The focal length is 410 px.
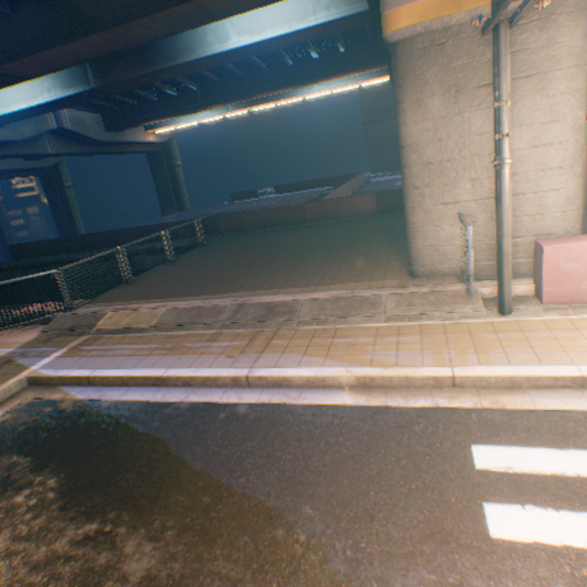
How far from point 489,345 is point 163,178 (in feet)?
138

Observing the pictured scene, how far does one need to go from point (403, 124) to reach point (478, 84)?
53.3 inches

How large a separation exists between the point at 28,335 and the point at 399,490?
9421 mm

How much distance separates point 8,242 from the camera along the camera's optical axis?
59440 mm

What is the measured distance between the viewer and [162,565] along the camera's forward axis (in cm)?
349

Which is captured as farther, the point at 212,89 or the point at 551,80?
the point at 212,89

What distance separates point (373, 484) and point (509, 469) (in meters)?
1.28

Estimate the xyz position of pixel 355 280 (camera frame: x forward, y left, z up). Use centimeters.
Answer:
(906, -136, 29)

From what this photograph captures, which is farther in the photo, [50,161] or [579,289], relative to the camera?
[50,161]

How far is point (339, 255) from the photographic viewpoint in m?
11.6

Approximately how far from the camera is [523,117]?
716 centimetres

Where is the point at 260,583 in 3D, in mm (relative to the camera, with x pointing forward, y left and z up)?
(3223, 266, -2269)

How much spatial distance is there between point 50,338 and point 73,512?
20.0ft

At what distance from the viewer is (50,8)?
12.7 metres

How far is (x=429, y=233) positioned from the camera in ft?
26.9

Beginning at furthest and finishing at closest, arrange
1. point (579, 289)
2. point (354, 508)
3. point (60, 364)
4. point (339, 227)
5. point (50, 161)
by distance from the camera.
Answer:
point (50, 161) > point (339, 227) > point (60, 364) > point (579, 289) > point (354, 508)

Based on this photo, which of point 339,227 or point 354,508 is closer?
point 354,508

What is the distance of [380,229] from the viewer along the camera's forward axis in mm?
14273

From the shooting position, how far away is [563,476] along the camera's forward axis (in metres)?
3.78

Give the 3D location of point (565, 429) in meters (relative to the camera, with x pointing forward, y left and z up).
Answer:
(4.34, -2.80, -1.40)

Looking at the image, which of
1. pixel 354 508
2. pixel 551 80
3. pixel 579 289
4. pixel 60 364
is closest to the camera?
pixel 354 508

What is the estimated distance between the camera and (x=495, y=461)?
13.3ft

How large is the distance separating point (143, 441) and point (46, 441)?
1529 mm
